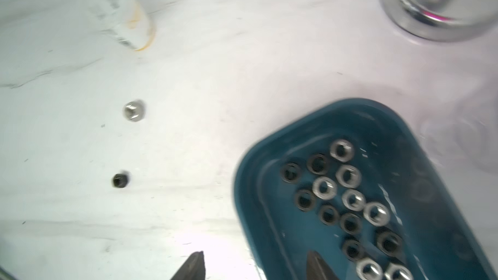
Someone behind the camera has a finger on the black nut at [121, 179]. Should I tell them to slide it left or right to reach the silver nut at [397, 274]?
=> right
Is a left pan the correct fix for the silver nut at [397, 274] being off-centre?
=> no
Ranking the objects by how close they appear to the image's bottom edge, closest first, does the black nut at [121, 179] rank above the silver nut at [397, 274]?
=> no
To centre the black nut at [121, 179] in the photo, should the black nut at [121, 179] be slid left or right, as seen from the camera?
=> right
